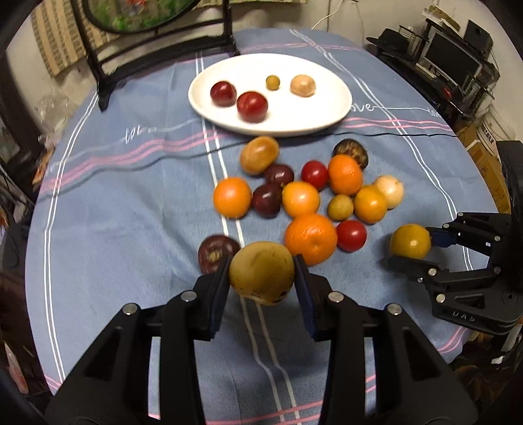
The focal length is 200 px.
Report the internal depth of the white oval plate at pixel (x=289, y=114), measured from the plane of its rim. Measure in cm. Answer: Around 3.0 cm.
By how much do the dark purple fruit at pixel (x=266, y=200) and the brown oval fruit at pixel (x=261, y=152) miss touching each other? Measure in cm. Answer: Around 1.7 cm.
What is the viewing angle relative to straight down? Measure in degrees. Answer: Around 24°.
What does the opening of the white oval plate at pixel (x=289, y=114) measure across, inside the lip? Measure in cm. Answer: Around 24.4 cm.
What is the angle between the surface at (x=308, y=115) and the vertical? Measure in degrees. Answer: Around 88°.
